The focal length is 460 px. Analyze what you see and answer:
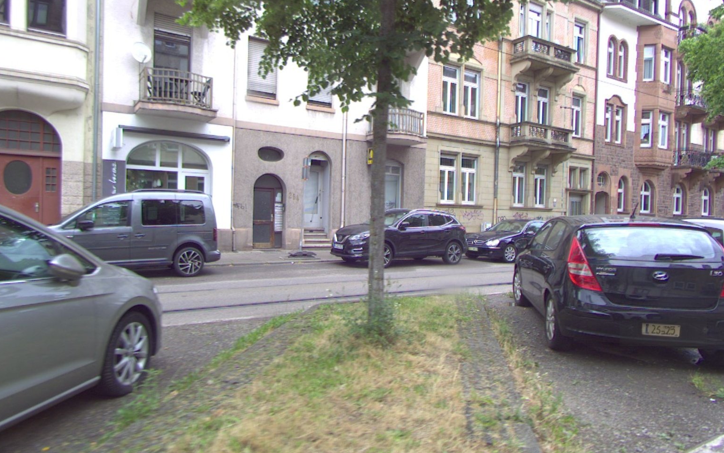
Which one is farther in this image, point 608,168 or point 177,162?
point 608,168

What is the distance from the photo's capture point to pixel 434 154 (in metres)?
19.7

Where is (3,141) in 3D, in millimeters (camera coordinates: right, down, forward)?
(-9322, -2111, 11408)

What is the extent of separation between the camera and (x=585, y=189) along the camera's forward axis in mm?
25859

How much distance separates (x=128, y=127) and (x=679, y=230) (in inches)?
507

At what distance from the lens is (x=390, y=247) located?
1296 centimetres

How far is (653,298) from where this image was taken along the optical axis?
15.3ft

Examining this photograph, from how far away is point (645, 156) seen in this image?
28.2m

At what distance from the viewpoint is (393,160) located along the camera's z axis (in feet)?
60.4

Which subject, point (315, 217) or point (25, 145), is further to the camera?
point (315, 217)

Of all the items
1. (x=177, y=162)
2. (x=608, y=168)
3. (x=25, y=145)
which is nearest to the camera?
(x=25, y=145)

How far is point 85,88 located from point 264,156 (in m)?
5.66

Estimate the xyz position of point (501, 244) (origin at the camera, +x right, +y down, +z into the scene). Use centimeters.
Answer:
(449, 56, 1542)

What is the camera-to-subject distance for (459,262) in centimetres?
1368

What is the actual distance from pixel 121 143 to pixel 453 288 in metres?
10.0

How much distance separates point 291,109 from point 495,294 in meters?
10.2

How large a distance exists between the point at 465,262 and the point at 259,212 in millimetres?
6978

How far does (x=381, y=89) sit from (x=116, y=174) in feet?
35.9

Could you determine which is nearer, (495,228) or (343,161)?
(495,228)

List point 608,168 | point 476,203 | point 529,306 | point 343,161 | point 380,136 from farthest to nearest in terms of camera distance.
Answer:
point 608,168, point 476,203, point 343,161, point 529,306, point 380,136

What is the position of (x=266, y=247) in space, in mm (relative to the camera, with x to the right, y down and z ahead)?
(-3083, 667, 14838)

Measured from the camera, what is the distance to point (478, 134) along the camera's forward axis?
20864 mm

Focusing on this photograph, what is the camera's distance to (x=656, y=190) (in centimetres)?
3023
